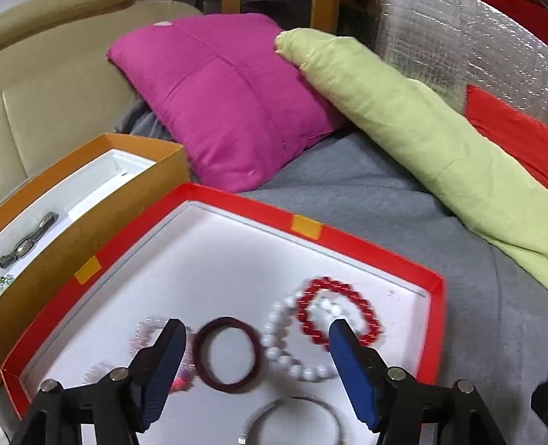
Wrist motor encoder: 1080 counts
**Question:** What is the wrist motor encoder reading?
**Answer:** The wrist motor encoder reads 1080 counts.

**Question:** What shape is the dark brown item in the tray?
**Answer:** It is a round ring with an open middle.

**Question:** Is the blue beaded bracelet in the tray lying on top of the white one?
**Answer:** The beaded bracelet lying on the white one is red, not blue.

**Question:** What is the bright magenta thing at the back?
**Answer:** A pillow

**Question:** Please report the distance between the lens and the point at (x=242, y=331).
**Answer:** 6.5 inches

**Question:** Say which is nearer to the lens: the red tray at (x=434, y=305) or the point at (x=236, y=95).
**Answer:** The red tray at (x=434, y=305)

